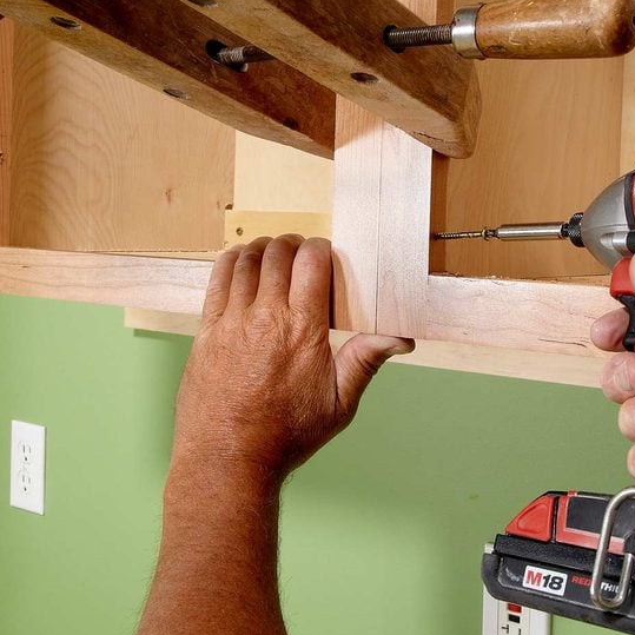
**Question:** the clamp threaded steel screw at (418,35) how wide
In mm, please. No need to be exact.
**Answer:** 10 mm.

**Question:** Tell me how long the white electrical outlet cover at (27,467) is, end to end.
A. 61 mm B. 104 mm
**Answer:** B. 104 mm

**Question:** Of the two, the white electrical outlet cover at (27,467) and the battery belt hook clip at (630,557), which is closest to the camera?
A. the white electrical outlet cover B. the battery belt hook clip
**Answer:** B. the battery belt hook clip

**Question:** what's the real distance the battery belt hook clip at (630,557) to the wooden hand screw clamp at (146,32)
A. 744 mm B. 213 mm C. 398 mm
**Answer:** C. 398 mm

